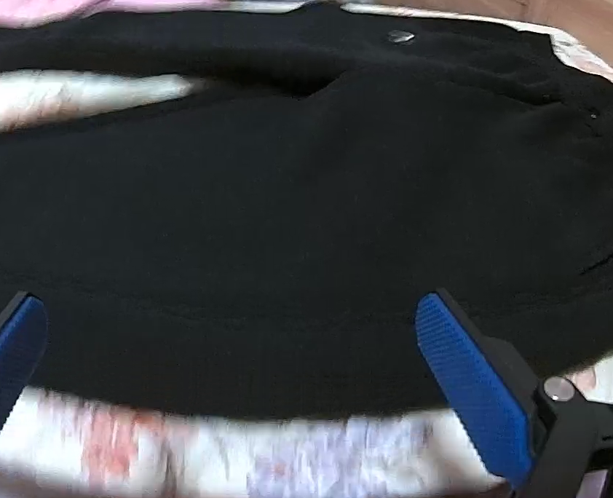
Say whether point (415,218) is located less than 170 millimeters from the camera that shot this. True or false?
false
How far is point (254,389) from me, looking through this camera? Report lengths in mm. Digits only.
184
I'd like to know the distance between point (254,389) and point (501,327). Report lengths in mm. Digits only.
119
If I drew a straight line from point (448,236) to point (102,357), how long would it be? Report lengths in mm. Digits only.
187
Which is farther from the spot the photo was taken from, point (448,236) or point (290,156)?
point (290,156)
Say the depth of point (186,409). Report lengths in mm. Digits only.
177
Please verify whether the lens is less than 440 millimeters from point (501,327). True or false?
true
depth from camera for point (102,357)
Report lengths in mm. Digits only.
185
